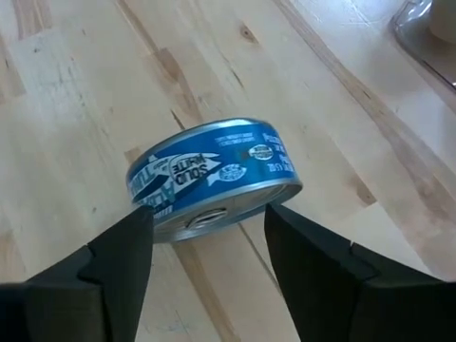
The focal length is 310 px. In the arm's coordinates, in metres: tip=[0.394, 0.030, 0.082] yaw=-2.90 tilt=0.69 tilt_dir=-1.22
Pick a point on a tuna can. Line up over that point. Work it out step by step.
Tuna can: pixel (208, 177)
Going straight down, the gripper lands at: (215, 243)
Offset right in the picture ≈ -0.002 m
Offset up in the picture ≈ 0.018 m
Picture right, in the arm's axes = (cos(yaw), sin(yaw)) = (cos(-2.90), sin(-2.90)) = (-0.971, -0.239)
Picture up, in the arm's axes = (-sin(yaw), cos(yaw)) = (0.239, -0.971)
Move = offset right × picture right + offset up × picture up = -0.002 × (-0.971, -0.239) + 0.018 × (0.239, -0.971) = (0.006, -0.017) m
New position = tip + move = (0.394, 0.030) + (0.006, -0.017) = (0.400, 0.013) m
Distance to move = √(0.006² + (-0.017)²) = 0.018 m
Lined up already (within 0.02 m)? 0.018 < 0.02, so yes
